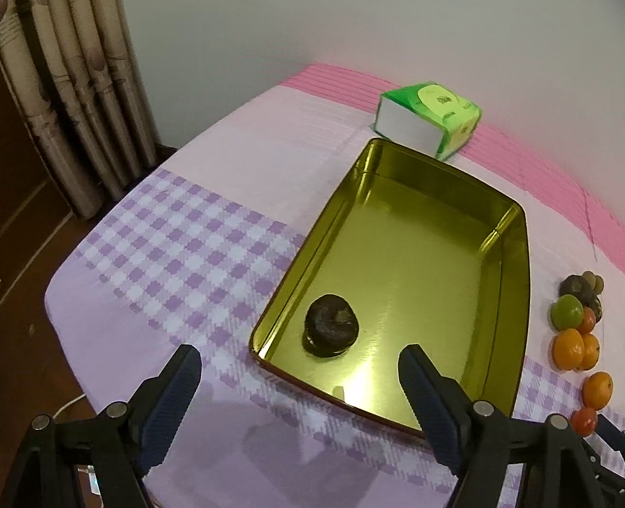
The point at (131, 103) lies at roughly 31 inches from the camera.
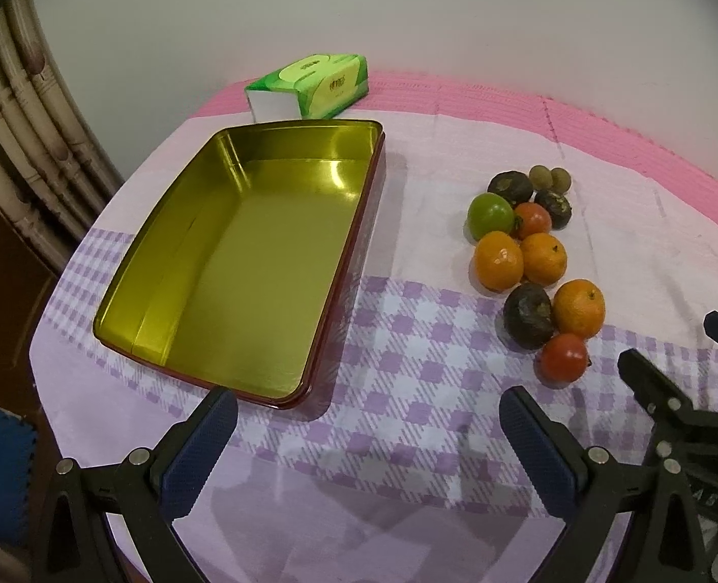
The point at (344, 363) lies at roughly 8 inches from the camera.
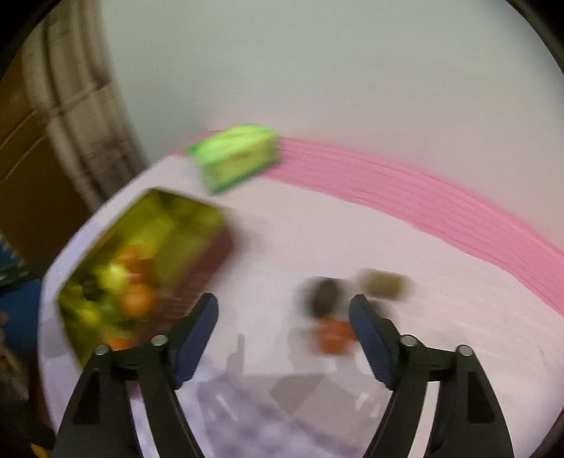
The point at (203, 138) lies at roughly 20 inches from the camera.
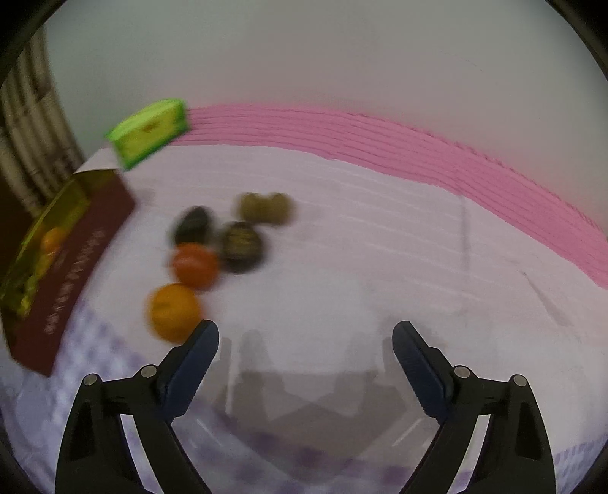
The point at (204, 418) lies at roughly 4 inches from the camera.
